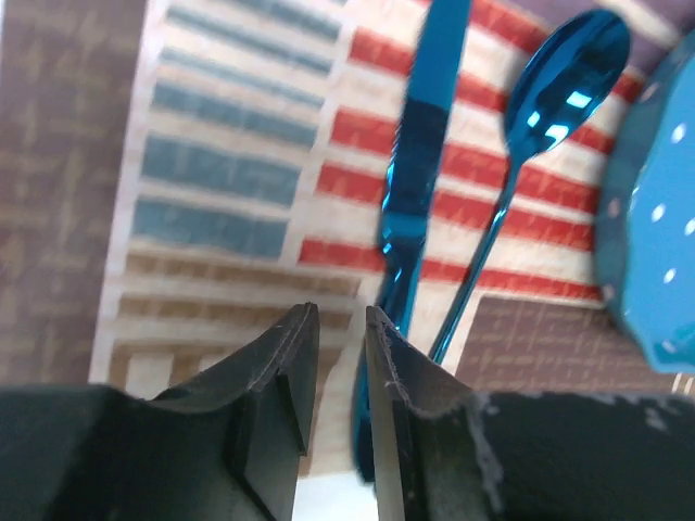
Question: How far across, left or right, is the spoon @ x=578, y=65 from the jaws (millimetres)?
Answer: Approximately 82 millimetres right.

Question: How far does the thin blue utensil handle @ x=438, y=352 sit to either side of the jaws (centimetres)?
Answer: About 4.1 centimetres right.

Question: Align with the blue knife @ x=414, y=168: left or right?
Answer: For the blue knife @ x=414, y=168, it's right.

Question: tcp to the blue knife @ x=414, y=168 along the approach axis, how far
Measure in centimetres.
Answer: It's 4.0 centimetres.

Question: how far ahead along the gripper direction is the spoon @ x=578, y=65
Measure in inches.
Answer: 2.5 inches ahead.

